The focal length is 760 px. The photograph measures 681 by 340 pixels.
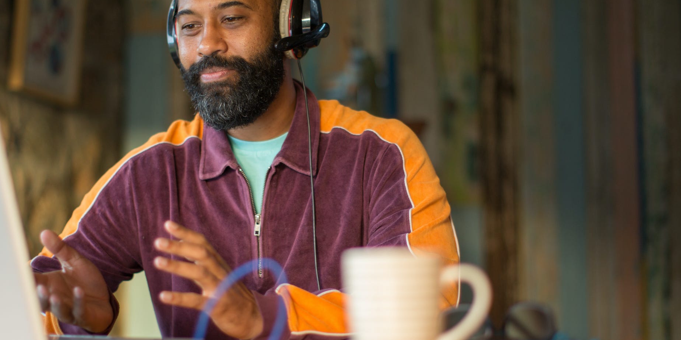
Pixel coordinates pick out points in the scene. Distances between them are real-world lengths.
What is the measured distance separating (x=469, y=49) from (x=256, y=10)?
1.66 metres

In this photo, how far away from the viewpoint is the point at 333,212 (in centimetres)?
148

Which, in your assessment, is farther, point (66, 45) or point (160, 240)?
point (66, 45)

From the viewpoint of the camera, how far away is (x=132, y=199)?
1.51 metres

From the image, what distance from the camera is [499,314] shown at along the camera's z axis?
3.01 meters

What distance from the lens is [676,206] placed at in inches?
133

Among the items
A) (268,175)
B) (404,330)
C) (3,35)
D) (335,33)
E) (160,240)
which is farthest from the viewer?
(335,33)

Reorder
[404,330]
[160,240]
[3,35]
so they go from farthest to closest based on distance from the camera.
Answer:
[3,35] → [160,240] → [404,330]

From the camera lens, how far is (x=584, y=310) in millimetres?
3250

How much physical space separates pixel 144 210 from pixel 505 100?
78.7 inches

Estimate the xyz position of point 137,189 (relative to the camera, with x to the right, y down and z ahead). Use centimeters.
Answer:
(-41, 4, 151)

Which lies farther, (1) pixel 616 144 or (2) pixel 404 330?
(1) pixel 616 144

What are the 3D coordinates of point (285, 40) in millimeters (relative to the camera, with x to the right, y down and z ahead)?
(-112, -263, 1540)

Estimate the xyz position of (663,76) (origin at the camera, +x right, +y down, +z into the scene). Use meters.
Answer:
(1.40, -0.41, 3.39)

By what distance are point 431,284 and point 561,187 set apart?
8.87 ft

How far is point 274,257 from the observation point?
4.76 feet

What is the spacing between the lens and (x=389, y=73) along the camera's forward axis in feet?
10.2

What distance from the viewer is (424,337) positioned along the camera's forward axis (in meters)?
0.65

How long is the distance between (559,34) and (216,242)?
2.22 meters

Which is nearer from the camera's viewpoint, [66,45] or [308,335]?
[308,335]

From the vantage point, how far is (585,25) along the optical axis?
3.28 meters

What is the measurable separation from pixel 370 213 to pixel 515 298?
5.92ft

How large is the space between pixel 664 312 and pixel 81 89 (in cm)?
263
